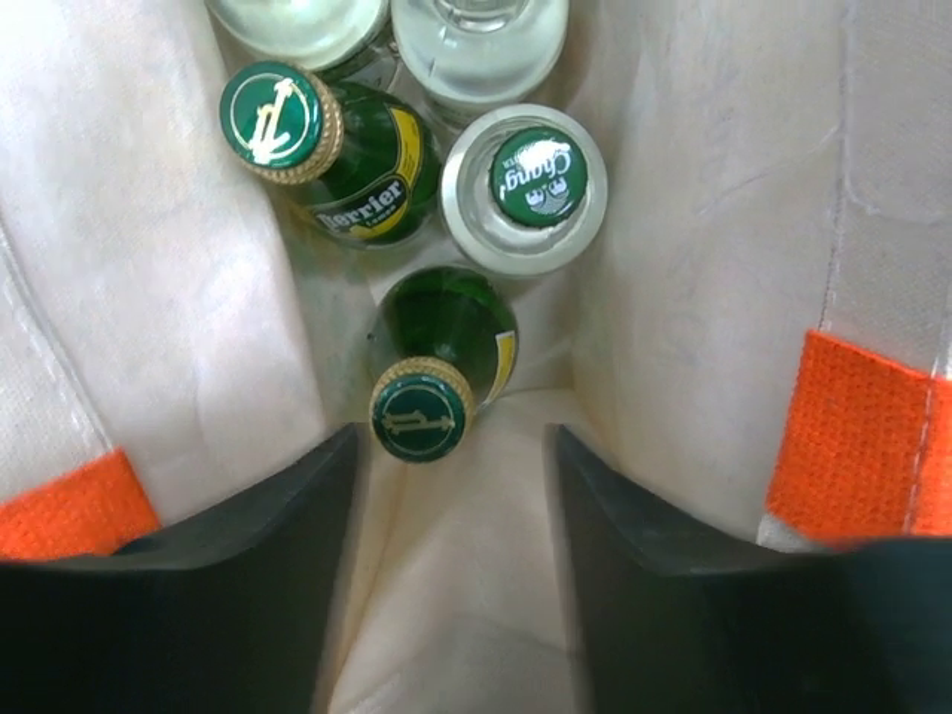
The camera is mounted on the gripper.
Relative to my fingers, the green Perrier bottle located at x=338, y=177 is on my left.
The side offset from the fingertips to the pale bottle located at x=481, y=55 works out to 0.7 cm to the right.
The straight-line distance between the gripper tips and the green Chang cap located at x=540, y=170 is 7.6 cm.
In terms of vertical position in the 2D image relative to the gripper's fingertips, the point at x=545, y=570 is further down.
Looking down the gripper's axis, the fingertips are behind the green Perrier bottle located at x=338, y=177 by 8.0 cm.
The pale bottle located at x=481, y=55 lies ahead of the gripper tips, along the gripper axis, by 12.7 cm.
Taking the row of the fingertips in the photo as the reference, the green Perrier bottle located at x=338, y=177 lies above it.
